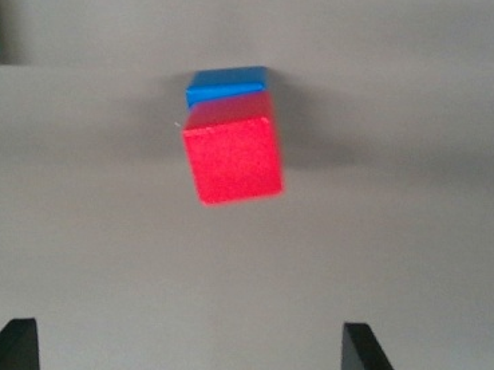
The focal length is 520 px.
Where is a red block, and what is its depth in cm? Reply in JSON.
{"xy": [230, 132], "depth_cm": 27.6}
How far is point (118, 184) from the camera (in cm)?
40.3
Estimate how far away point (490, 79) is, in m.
0.344
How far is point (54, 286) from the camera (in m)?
0.447
